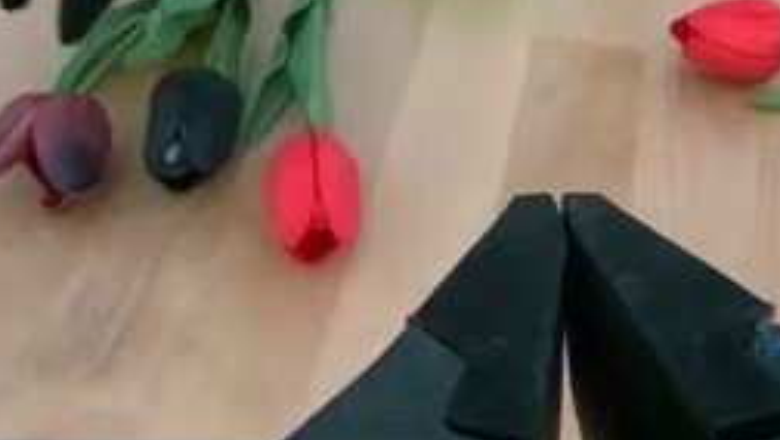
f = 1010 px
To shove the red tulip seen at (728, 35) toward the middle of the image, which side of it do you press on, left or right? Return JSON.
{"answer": "right"}
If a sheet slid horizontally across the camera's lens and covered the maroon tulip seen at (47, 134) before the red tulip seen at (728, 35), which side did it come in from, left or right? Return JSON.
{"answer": "left"}
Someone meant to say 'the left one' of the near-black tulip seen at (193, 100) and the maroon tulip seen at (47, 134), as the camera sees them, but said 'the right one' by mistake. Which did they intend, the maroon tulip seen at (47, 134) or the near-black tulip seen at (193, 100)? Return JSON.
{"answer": "the maroon tulip"}
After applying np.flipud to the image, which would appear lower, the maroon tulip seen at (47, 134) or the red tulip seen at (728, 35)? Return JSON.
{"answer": "the red tulip"}
